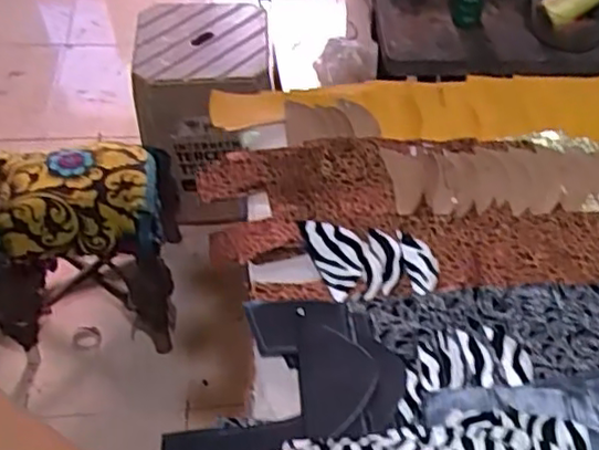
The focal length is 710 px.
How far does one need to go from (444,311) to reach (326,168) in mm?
234

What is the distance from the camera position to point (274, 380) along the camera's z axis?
0.654 m

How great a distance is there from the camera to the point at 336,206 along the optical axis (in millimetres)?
804

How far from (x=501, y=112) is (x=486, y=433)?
459mm

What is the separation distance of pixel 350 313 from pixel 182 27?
1124mm

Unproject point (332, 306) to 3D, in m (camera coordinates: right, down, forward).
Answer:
(0.032, 0.081, 0.701)

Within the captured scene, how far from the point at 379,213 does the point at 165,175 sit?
3.139 feet

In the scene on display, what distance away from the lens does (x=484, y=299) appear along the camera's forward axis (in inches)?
26.90

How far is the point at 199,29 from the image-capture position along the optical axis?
1665mm

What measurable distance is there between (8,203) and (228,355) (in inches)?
20.37

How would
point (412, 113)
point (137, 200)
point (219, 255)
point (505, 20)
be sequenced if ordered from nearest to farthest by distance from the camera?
point (219, 255)
point (412, 113)
point (505, 20)
point (137, 200)

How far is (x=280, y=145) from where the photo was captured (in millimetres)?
865

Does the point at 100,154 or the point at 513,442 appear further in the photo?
the point at 100,154

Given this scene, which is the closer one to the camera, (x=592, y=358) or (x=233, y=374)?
(x=592, y=358)

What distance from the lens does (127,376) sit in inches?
62.09

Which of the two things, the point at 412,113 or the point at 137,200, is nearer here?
the point at 412,113

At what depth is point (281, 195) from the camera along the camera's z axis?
2.649 ft

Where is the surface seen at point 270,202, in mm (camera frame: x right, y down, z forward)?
(-31, -23, 808)

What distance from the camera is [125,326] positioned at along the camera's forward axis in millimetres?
1613

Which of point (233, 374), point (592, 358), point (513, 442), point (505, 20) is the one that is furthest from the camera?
point (233, 374)

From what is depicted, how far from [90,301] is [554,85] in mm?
1120

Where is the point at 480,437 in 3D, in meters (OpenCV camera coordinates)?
(0.153, 0.181, 0.576)

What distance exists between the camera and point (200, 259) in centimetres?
169.6
